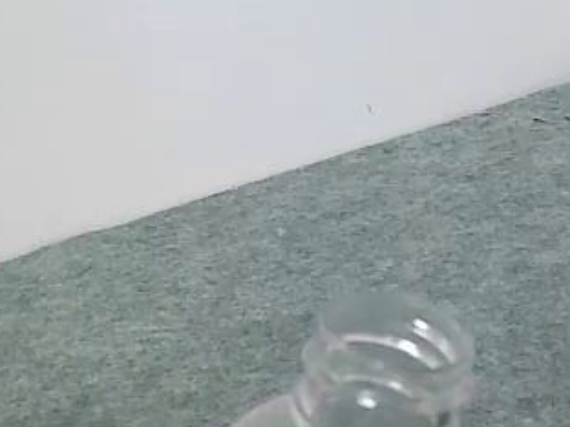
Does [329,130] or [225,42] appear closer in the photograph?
[225,42]

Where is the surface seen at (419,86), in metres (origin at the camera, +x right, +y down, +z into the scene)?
(0.091, -0.085, 0.563)

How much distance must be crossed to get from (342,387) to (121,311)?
331 millimetres

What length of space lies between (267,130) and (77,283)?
6.10 inches

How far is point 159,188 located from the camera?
1.688 feet

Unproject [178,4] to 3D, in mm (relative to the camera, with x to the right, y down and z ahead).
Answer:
(-59, -115, 475)

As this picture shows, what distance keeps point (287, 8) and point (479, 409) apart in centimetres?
27.5

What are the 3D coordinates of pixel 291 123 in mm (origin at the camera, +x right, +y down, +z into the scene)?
(4, -57, 534)

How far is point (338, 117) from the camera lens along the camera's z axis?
0.547 meters

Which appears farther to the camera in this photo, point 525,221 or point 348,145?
point 348,145

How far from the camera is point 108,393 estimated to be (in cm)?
37.4

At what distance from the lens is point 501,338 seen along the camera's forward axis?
37.2 cm

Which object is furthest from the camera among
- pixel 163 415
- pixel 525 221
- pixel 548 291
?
pixel 525 221

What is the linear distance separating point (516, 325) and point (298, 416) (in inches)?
11.21

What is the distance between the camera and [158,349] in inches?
15.65

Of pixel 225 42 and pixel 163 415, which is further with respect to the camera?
pixel 225 42

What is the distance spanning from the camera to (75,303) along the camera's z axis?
0.442 meters

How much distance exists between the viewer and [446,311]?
0.396 m

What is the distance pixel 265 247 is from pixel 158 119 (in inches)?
4.00

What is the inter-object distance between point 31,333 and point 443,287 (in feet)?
0.694

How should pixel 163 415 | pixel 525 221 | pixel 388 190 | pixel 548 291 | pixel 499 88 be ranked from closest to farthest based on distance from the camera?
pixel 163 415, pixel 548 291, pixel 525 221, pixel 388 190, pixel 499 88

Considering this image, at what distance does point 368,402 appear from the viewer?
0.113m

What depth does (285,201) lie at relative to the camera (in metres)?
0.513
